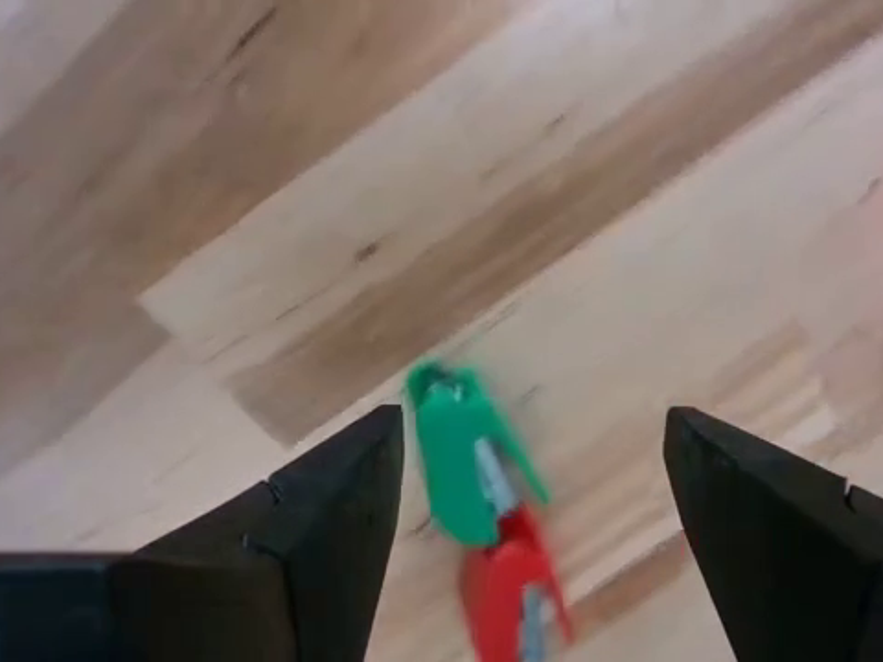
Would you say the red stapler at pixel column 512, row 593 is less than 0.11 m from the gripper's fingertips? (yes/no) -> yes
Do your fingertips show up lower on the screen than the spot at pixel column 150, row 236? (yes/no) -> Yes.
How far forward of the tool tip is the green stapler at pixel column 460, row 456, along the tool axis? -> Approximately 1.0 cm.
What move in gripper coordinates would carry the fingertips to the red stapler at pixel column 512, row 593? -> Shift 0.2 cm to the left, 4.9 cm down and 1.4 cm forward.
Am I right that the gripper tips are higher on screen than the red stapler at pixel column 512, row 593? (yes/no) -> Yes.
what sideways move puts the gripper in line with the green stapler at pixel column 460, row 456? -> Should be 1.4 cm to the left.
